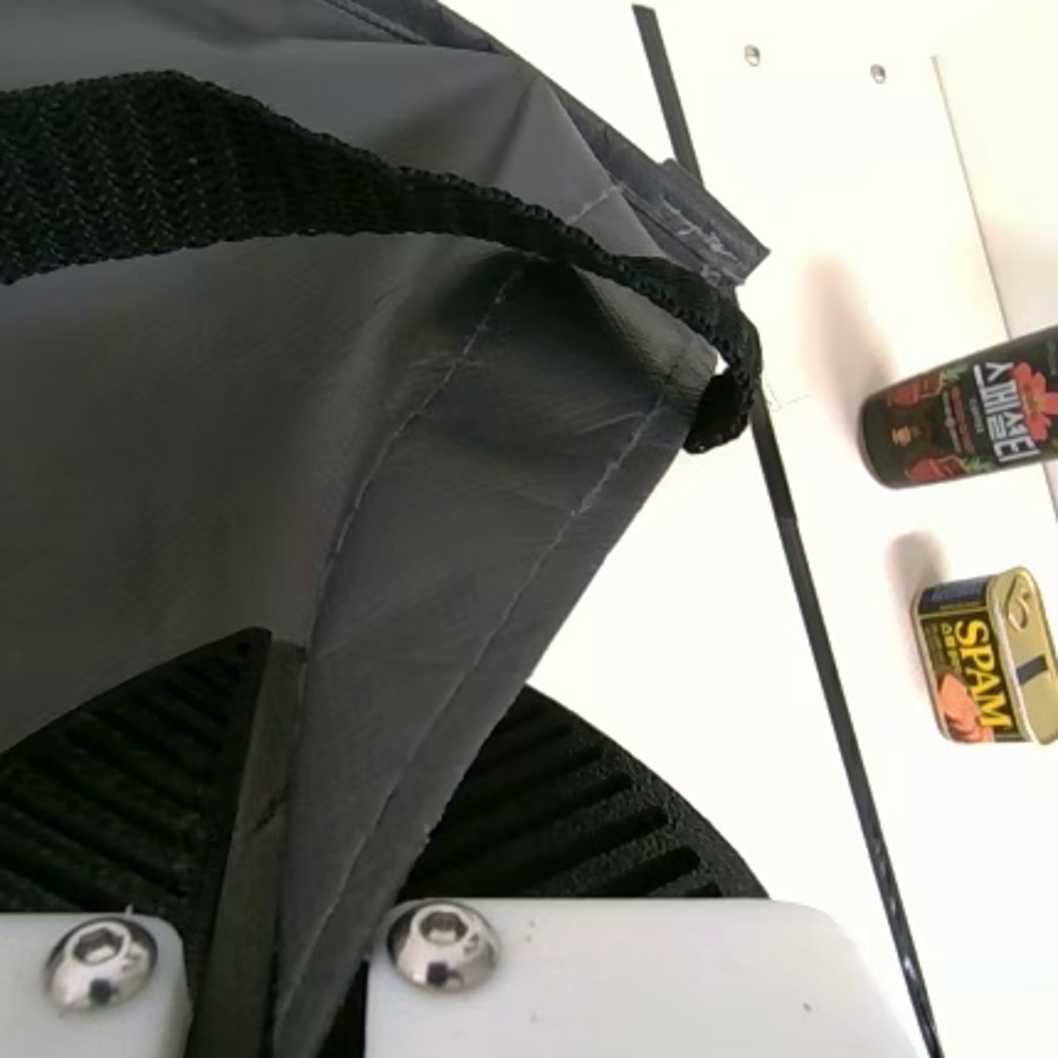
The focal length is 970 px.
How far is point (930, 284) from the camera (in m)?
0.623
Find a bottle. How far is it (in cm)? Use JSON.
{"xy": [1044, 395], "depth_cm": 46.7}
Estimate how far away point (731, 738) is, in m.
0.462
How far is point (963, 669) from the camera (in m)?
0.537
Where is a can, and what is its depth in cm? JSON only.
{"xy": [982, 635], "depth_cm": 52.6}
